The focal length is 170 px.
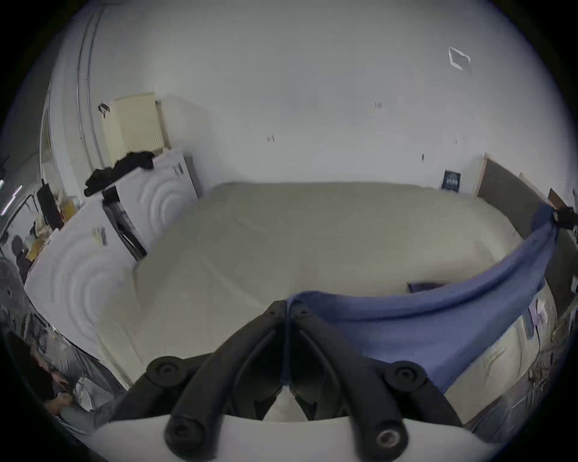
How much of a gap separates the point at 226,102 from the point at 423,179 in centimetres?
138.6

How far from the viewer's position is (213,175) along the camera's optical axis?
1146 millimetres

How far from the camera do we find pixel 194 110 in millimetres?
847

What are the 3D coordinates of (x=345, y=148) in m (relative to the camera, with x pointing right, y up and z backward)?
(0.336, 0.499, -0.906)

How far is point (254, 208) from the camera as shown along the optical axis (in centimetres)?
84.4

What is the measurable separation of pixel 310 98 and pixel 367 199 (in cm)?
64.5

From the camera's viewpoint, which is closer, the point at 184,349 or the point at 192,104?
the point at 184,349

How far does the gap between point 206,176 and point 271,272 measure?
3.344ft

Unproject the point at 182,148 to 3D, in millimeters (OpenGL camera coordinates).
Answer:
(-801, 631, -1025)

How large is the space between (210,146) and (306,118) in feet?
2.19

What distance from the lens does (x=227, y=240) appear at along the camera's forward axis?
65.9 centimetres

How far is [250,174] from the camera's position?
1107mm

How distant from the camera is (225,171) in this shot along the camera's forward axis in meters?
1.11

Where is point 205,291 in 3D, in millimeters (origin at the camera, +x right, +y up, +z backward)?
(-261, -186, -473)

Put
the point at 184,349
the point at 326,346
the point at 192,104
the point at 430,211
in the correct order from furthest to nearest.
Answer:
the point at 192,104
the point at 430,211
the point at 184,349
the point at 326,346

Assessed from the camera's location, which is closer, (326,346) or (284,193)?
(326,346)

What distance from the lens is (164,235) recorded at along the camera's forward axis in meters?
0.74

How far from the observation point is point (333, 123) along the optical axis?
828 millimetres

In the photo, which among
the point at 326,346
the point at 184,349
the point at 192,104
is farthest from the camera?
the point at 192,104

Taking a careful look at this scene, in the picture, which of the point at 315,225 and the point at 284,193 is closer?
the point at 315,225

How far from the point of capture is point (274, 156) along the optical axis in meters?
1.01

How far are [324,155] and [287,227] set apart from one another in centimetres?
56.5

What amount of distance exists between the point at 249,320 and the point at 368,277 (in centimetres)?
35.4
